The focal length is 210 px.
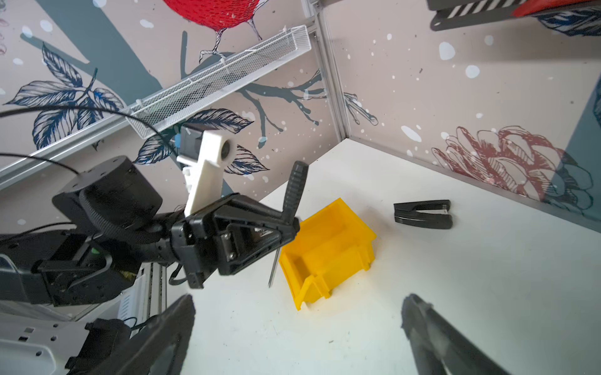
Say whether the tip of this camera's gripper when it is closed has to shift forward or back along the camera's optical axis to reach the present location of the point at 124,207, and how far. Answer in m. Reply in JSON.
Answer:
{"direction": "forward", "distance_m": 0.116}

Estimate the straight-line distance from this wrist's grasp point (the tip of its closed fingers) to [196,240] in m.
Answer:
0.141

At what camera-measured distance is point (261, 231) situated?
9.51 inches

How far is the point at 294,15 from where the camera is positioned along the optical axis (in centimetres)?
60.0

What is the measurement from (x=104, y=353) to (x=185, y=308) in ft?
1.357

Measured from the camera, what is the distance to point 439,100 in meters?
0.474

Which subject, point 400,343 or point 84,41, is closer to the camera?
point 400,343

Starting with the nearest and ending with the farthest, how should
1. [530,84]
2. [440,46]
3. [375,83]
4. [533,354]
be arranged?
[533,354] → [530,84] → [440,46] → [375,83]

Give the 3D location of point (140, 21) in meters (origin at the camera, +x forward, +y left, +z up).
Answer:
(0.456, 0.346, 0.332)

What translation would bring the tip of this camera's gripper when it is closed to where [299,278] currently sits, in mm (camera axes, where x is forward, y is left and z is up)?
(321, -1, -123)

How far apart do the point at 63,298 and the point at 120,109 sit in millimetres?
417

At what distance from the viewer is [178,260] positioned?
233 millimetres

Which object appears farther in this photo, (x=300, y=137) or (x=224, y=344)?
(x=300, y=137)

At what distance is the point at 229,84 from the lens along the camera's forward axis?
53.8cm

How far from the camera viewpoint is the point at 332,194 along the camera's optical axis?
592mm

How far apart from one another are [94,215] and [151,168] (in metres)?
0.426

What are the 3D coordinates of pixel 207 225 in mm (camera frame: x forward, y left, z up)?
(199, 87, -36)

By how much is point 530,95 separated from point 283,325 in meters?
0.563

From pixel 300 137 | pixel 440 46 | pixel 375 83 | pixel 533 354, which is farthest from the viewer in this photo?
pixel 300 137

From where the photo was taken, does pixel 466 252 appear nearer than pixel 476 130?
Yes

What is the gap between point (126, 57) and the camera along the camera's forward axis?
0.465 m

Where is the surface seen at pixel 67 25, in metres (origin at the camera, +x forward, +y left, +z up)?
(0.411, 0.452, 0.290)

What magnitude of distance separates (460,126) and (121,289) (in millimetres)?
643

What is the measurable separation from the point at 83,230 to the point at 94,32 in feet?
1.455

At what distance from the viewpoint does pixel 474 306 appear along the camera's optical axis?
313 mm

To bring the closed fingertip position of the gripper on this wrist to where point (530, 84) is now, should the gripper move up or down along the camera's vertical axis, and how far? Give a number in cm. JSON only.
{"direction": "up", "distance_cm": 20.3}

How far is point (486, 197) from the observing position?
42.5 centimetres
